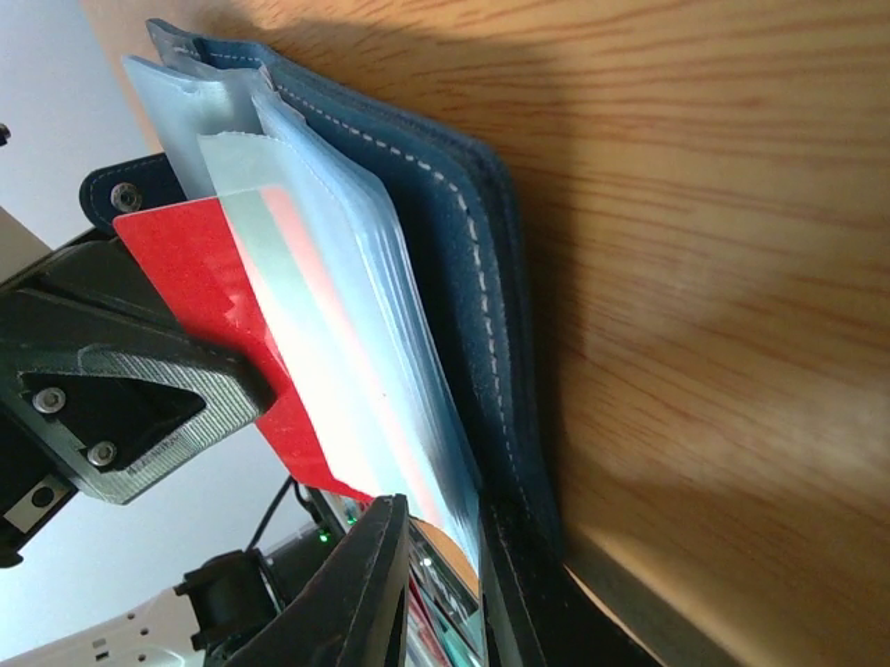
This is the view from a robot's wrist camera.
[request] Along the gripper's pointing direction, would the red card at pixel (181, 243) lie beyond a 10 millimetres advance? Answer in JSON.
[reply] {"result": true}
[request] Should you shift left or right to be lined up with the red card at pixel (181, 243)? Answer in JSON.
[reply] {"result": "left"}
